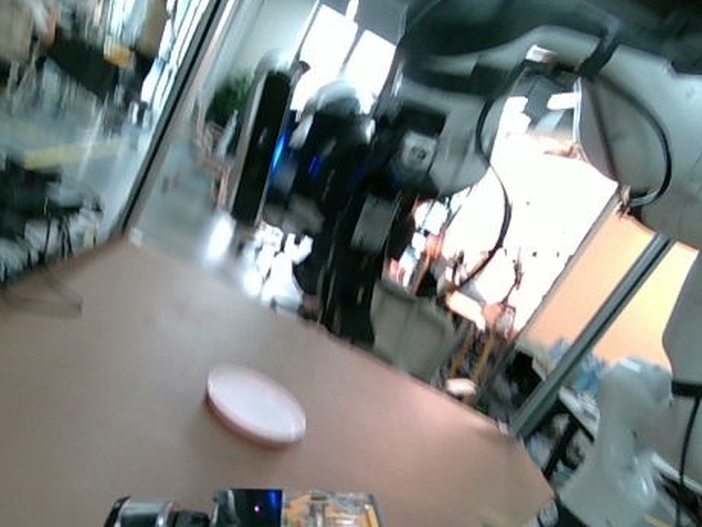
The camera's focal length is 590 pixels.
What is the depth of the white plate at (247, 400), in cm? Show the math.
Real size: about 18.6 cm
Edges: (208, 383), (303, 430)
Size in the image = sqrt((303 - 208)^2 + (430 - 383)^2) = 106 px
Distance from the camera = focal length * real size / size in the image = 590 * 18.6 / 106 = 103.5 cm
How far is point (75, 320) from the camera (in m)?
1.025
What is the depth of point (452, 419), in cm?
163.2
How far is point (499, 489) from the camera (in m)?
1.359
